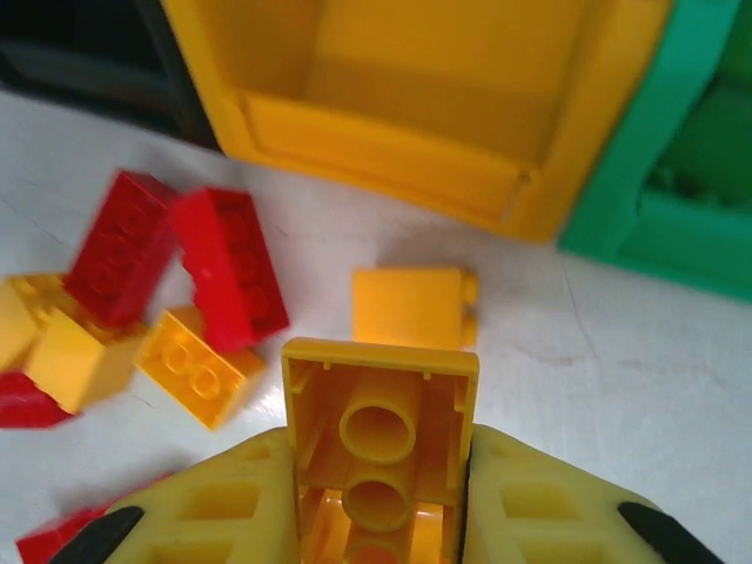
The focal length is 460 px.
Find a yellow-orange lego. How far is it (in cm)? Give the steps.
Location: (380, 414)
Endpoints: (294, 451), (468, 451)
Apparent size = 468 - 294 = 174 px
Real size ≈ 3.1 cm
Depth = focal length * real size / apparent size = 460 * 3.1 / 174 = 8.2 cm
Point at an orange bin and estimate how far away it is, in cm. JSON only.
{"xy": [474, 111], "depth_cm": 17.2}
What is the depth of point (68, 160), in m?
0.231
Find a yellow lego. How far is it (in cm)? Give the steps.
Location: (209, 382)
Endpoints: (152, 330), (244, 401)
Apparent size = sqrt((244 - 152)^2 + (401 - 330)^2) = 116 px
Real size ≈ 5.0 cm
Depth = focal length * real size / apparent size = 460 * 5.0 / 116 = 19.8 cm
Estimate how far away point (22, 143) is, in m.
0.238
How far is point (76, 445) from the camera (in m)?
0.247
